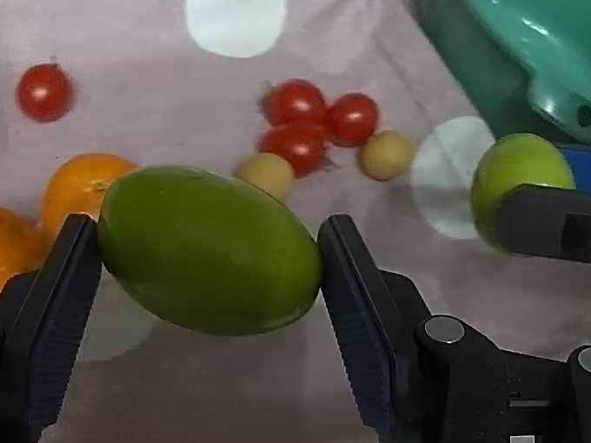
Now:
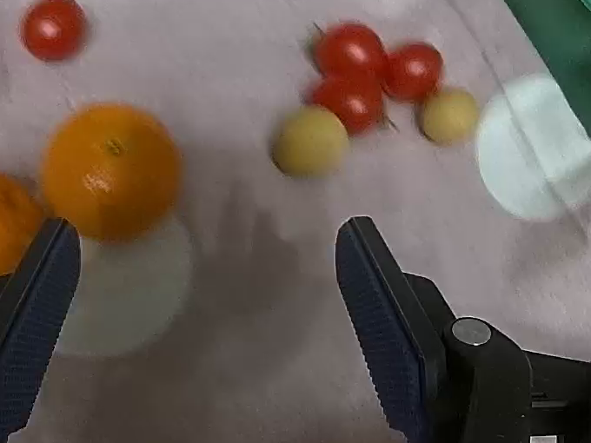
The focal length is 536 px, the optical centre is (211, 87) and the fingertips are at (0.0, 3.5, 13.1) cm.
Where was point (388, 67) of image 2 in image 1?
[329, 116]
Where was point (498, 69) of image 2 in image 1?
[429, 113]
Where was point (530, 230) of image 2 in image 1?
[461, 248]
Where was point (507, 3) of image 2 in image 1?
[439, 52]
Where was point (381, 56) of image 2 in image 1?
[322, 107]
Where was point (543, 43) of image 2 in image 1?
[472, 86]
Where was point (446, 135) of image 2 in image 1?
[383, 171]
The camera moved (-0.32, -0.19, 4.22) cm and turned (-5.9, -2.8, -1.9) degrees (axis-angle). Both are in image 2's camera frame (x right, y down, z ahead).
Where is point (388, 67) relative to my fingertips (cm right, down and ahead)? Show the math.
Same point in image 1: (329, 116)
Lens distortion: too large to triangulate
Depth by eye ≈ 23.1 cm
Right of the camera ≈ 7.9 cm
Down from the camera ≈ -0.9 cm
Offset = (right, down, depth) - fingertips = (7.9, -0.9, 23.1) - (0.0, 3.5, 13.1) = (7.9, -4.4, 10.0) cm
Would the fingertips close on that exact spot? no
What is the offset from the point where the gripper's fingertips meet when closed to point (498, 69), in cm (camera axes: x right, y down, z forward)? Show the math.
Same point in image 1: (429, 113)
Lens distortion: too large to triangulate
Depth by eye ≈ 23.7 cm
Right of the camera ≈ 14.1 cm
Down from the camera ≈ -0.9 cm
Offset = (right, down, depth) - fingertips = (14.1, -0.9, 23.7) - (0.0, 3.5, 13.1) = (14.1, -4.4, 10.6) cm
Would the fingertips close on that exact spot? no
